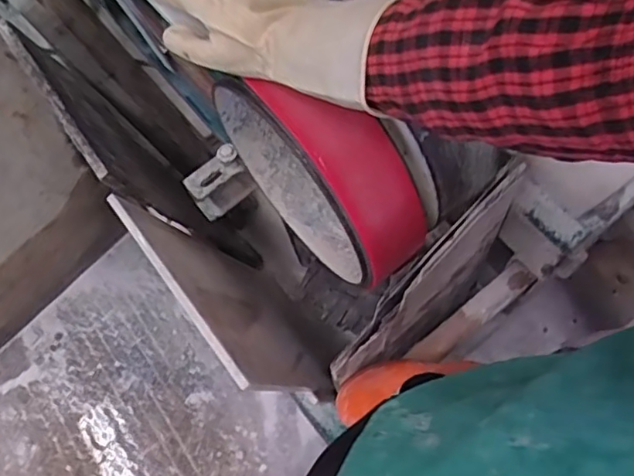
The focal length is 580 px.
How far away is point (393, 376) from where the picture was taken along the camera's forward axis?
792 millimetres

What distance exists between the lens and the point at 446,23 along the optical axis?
1.130 ft

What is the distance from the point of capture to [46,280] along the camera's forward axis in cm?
119.7

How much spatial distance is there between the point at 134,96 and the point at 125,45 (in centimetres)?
8.5

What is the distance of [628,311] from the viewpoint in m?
1.231

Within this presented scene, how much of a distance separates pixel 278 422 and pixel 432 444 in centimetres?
74.1

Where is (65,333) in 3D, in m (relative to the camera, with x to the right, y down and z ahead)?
(-0.538, 0.204, 1.231)

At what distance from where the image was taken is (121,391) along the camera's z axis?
3.887 feet

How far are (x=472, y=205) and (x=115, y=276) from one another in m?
0.891

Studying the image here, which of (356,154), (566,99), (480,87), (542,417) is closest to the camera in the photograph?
(566,99)

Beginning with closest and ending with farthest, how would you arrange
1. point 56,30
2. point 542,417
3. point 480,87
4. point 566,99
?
point 566,99 → point 480,87 → point 542,417 → point 56,30

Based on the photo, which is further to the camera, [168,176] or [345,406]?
[168,176]

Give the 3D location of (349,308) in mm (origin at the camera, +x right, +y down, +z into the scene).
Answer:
(54, 120, 994)

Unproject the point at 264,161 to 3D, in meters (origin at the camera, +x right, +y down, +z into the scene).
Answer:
(-0.068, -0.100, 0.760)

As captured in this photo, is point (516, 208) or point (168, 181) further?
point (168, 181)

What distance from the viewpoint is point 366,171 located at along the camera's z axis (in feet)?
1.696

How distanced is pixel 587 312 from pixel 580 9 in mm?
1078

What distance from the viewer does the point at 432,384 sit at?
552 mm

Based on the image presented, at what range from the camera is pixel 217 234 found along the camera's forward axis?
104.7 centimetres

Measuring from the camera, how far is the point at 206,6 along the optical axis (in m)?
0.488

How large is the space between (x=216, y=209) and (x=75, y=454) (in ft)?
2.038

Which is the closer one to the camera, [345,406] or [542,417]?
[542,417]

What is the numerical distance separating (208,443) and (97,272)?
1.504 ft
